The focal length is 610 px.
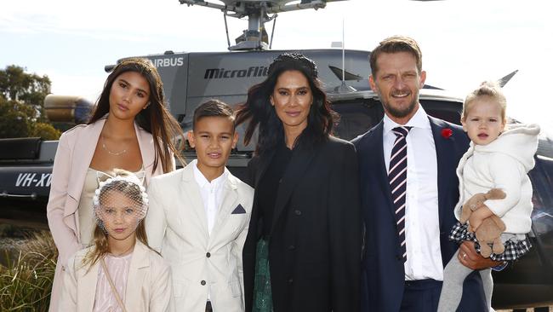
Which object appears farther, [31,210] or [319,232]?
[31,210]

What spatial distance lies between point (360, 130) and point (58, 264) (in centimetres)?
275

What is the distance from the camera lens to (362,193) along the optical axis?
2955mm

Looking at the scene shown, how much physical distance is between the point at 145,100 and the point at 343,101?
2076mm

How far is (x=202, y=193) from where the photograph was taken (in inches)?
125

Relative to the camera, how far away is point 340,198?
9.39 ft

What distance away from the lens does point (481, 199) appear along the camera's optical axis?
272 cm

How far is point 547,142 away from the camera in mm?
5148

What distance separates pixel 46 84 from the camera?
118 ft

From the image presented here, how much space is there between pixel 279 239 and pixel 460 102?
8.69 feet

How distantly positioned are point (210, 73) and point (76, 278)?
4.60m

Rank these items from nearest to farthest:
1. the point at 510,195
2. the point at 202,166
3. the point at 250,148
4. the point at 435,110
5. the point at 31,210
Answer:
the point at 510,195, the point at 202,166, the point at 435,110, the point at 250,148, the point at 31,210

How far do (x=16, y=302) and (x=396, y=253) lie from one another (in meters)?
3.60

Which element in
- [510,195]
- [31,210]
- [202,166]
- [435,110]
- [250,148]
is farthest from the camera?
[31,210]

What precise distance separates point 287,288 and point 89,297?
943 mm

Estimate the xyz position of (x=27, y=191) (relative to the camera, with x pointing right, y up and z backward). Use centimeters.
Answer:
(-288, -41, -708)

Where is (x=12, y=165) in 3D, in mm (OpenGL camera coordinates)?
(-3368, -125, -7793)

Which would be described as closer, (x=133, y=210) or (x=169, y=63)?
(x=133, y=210)

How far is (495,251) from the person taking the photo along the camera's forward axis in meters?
2.71

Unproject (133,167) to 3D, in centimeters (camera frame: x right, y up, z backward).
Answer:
(-81, -7, -347)

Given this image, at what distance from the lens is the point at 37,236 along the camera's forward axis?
7312 millimetres

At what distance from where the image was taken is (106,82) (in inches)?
141
